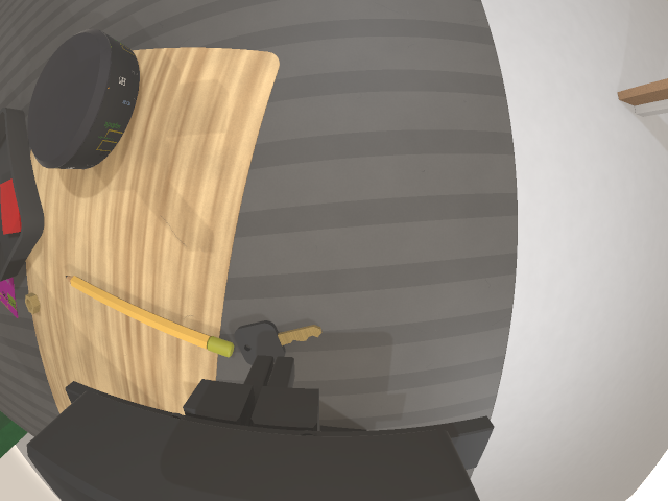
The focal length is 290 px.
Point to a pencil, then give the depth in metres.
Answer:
(153,318), 0.140 metres

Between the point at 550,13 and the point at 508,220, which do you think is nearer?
the point at 508,220

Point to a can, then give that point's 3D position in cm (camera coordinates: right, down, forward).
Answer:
[82, 101], at (-12.5, -7.4, 8.9)

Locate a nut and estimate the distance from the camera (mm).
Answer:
[32, 303], 144 mm

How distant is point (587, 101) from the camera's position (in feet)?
2.069

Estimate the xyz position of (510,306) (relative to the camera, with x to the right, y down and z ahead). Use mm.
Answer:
(102, 32, 141)

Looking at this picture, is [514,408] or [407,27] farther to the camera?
[514,408]

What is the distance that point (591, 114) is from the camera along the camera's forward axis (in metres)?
0.639

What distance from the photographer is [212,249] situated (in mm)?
138

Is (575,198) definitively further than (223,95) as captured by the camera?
Yes

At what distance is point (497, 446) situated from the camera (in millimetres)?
905

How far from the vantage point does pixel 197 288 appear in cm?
14.2

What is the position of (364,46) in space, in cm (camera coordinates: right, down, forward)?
(1.5, -10.2, 11.7)

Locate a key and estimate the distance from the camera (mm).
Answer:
[269, 339], 144 mm

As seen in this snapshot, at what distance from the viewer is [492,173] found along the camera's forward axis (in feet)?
0.418

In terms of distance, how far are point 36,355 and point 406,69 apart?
1.328 ft

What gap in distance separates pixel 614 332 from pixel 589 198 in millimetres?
660

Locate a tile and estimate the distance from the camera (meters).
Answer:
(15, 213), 0.127 meters

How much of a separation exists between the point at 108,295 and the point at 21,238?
97 millimetres

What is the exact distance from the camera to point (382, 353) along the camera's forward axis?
147 millimetres

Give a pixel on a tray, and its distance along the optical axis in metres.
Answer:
(22, 191), 0.117 metres

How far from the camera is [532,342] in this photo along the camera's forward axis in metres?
0.802

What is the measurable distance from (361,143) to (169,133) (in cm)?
10.2
